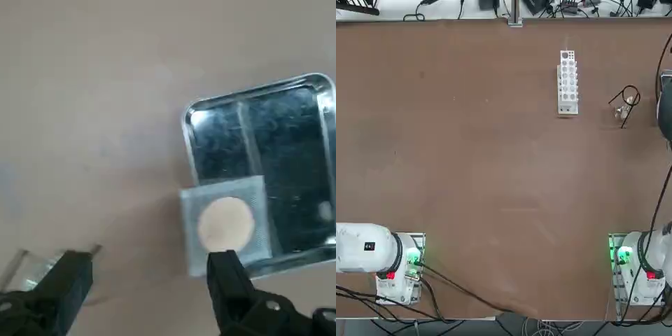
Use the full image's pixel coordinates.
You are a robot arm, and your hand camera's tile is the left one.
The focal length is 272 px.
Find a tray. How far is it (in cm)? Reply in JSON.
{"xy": [259, 90], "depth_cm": 36.7}
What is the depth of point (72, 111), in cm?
37.4
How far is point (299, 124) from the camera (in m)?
0.376
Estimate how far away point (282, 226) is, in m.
0.396
